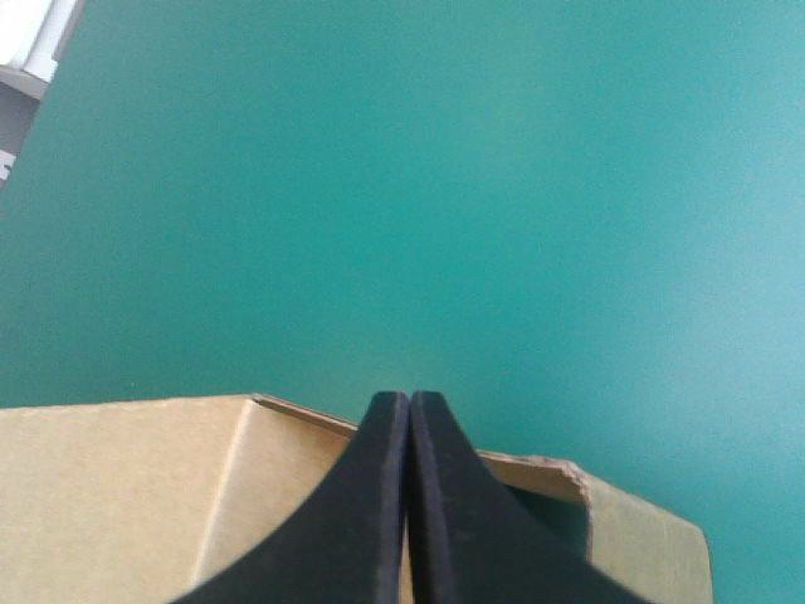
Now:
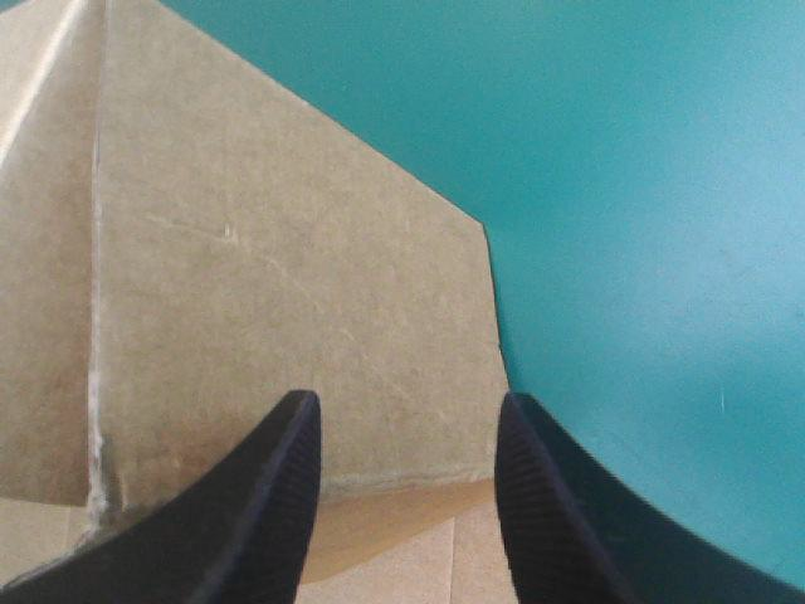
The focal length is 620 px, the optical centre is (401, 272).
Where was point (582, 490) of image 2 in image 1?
on the gripper
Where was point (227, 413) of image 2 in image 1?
out of view
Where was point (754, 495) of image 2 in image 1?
out of view
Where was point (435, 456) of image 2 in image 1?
out of view
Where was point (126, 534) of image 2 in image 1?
on the gripper
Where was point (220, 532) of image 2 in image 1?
on the gripper
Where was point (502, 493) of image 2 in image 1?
on the gripper
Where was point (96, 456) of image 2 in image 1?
out of view
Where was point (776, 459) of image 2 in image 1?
out of view
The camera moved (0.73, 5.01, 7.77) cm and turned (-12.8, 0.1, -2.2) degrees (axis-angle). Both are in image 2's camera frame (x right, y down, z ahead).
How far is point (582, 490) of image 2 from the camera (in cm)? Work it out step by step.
In image 1: it moves with the camera, so can't triangulate
Depth ≈ 8.4 cm
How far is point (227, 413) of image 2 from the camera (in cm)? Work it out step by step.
In image 1: out of view, so can't triangulate
Depth ≈ 12.3 cm
